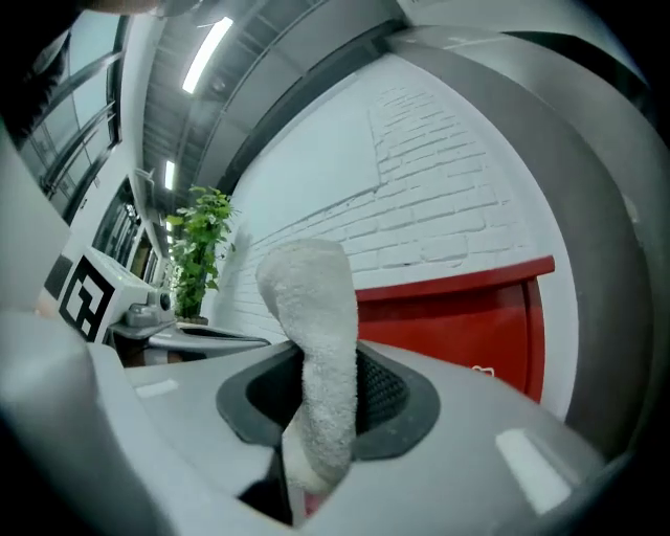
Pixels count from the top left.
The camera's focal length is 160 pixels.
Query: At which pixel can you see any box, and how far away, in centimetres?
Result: (461, 319), 13.5 cm
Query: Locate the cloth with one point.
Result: (315, 315)
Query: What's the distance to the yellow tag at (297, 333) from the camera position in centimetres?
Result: There isn't a yellow tag in this view.
